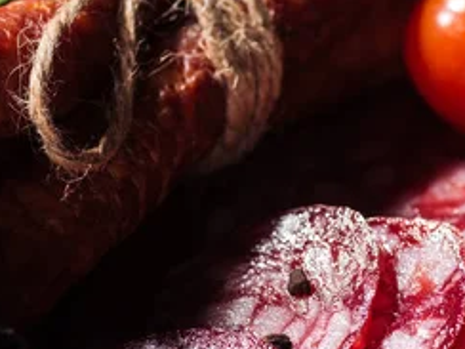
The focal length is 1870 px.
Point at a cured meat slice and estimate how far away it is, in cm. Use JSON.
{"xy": [290, 288], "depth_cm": 26.8}
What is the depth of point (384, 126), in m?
0.32
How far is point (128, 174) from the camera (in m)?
0.27
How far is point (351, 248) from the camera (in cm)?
27.1
